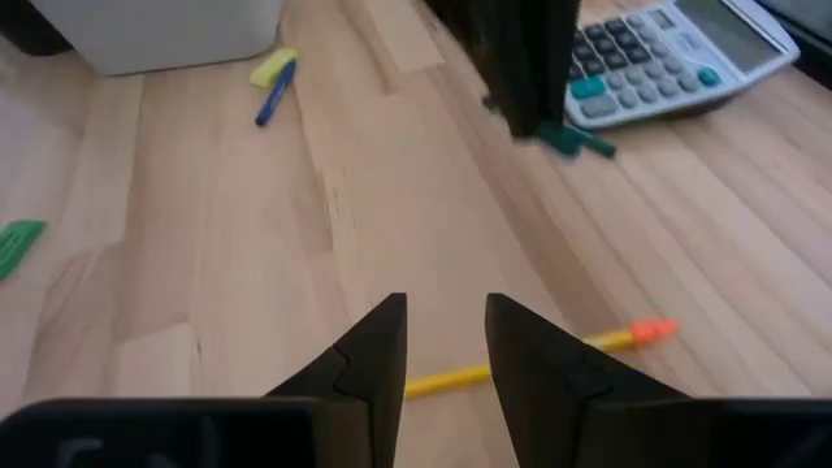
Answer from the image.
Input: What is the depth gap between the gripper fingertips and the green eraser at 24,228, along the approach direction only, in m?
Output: 0.187 m
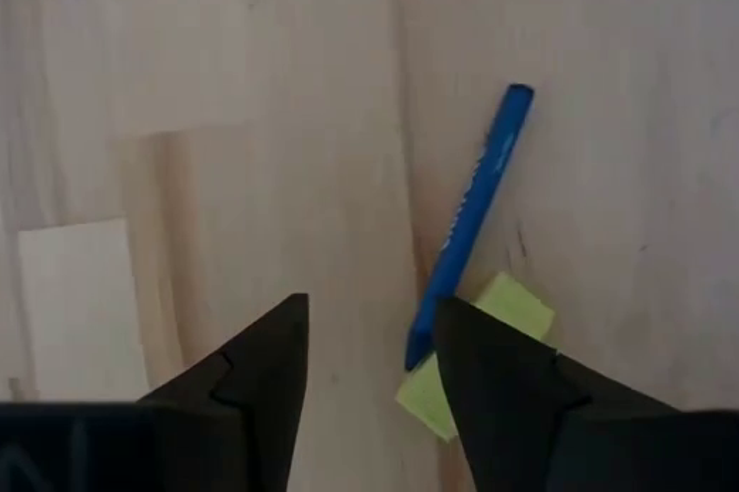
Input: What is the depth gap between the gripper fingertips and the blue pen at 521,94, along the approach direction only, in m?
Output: 0.040 m
